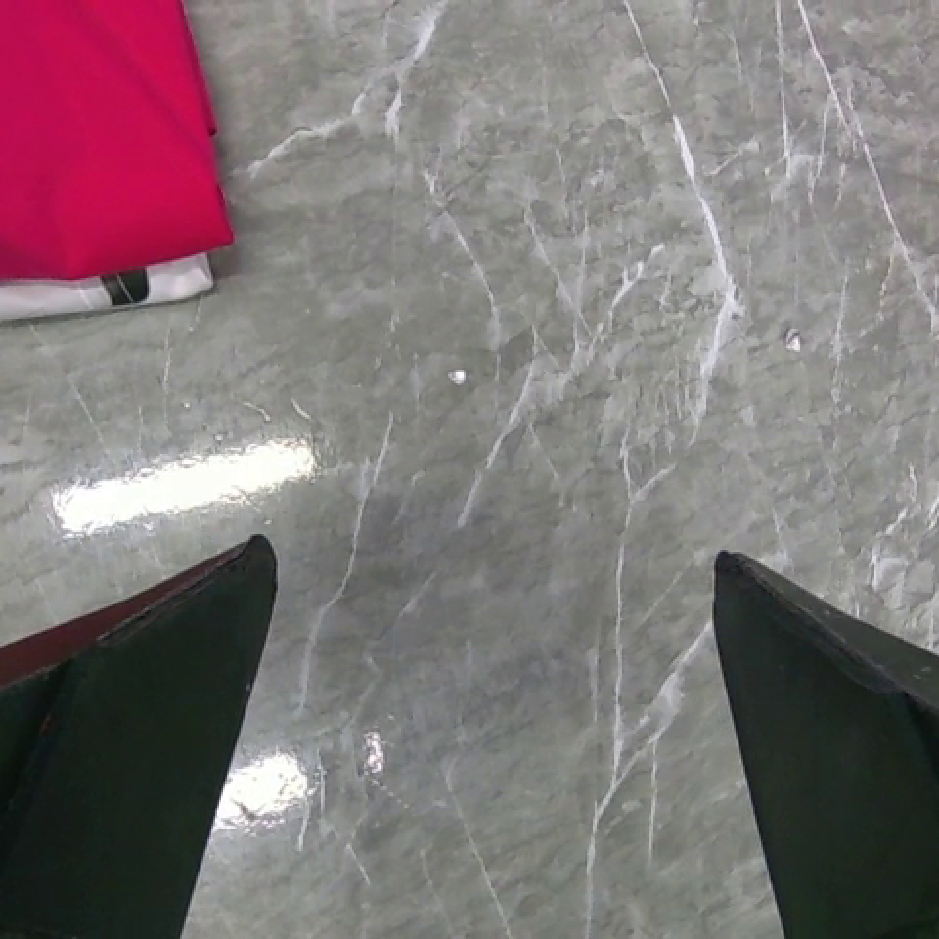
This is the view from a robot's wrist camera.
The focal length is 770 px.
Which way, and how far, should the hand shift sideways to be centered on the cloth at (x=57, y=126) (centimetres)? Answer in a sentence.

The left/right displacement of the cloth at (x=57, y=126) relative to the tool tip is 15.6 centimetres left.

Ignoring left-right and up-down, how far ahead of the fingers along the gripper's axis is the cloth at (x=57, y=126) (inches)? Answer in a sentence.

The forward offset of the cloth at (x=57, y=126) from the gripper's fingertips along the gripper's axis is 6.9 inches.

